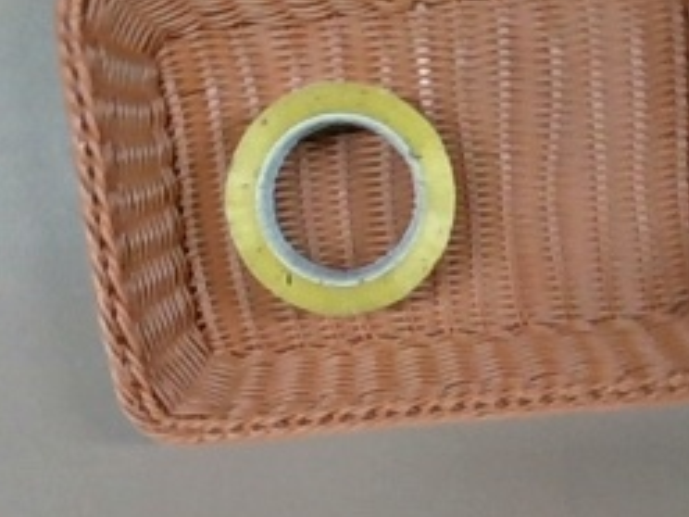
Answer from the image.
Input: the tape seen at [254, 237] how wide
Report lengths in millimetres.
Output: around 112 millimetres
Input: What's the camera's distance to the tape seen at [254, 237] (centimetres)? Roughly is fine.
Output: around 53 centimetres
